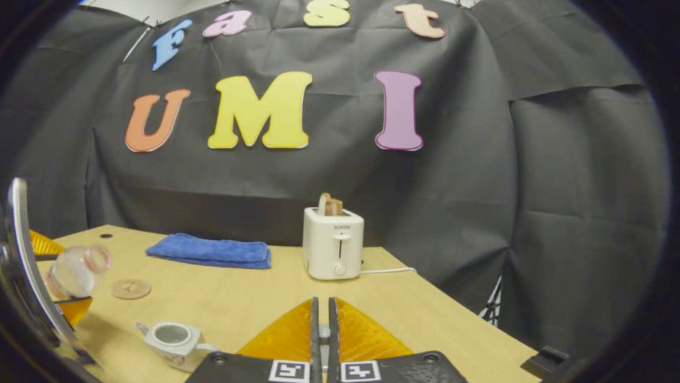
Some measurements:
If you measured straight from the surface at (345, 176) to the surface at (412, 304) with a ruler, what would you get? A rough figure will do. Answer in a sentence.
=> It's about 0.47 m.
If you measured straight from the surface at (210, 177) to the surface at (363, 174) with a ruler, what would you get? A rough figure will do. Answer in a sentence.
=> It's about 0.50 m.
If you measured straight from the surface at (415, 175) to the surface at (310, 159) with a ruler, what would you get? A rough figure will do. Answer in a sentence.
=> It's about 0.34 m.
Could you estimate how far the surface at (415, 175) is from the camera? A rough figure will do. Tell me briefly.
=> Somewhere near 0.72 m.
Please determine whether the surface at (310, 159) is closer to the camera than the surface at (252, 309). (Y/N)
=> N
Could you estimate how far the surface at (210, 177) is from the camera? A rough figure will do. Tell me briefly.
=> Approximately 0.68 m.
